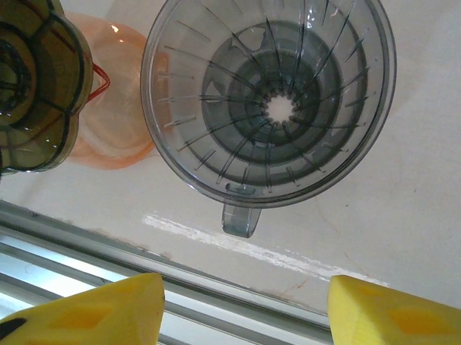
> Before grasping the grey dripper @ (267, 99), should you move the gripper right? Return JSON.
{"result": true}
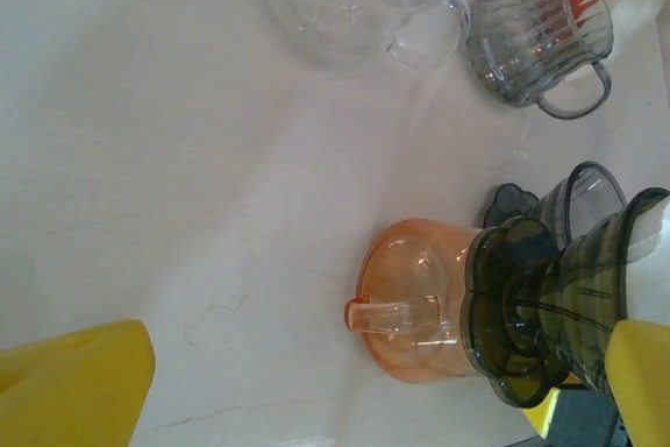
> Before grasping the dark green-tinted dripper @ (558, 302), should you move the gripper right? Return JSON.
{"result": true}
